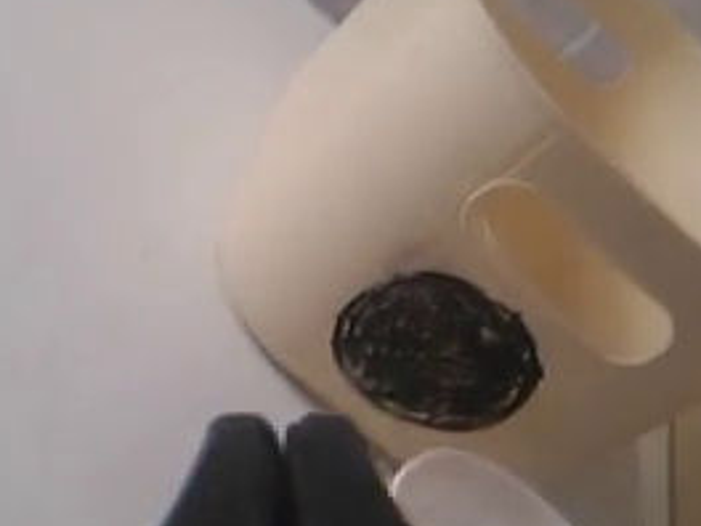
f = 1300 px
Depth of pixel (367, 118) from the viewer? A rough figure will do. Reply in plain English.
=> Estimated at 43 centimetres.
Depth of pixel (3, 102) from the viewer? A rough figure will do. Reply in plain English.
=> Estimated at 44 centimetres.
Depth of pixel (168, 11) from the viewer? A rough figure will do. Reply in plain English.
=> Estimated at 59 centimetres.
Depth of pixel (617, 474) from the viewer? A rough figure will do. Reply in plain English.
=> Estimated at 62 centimetres.
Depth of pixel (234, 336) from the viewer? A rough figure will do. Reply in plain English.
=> Estimated at 46 centimetres.
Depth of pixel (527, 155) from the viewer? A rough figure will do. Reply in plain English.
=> Estimated at 40 centimetres.
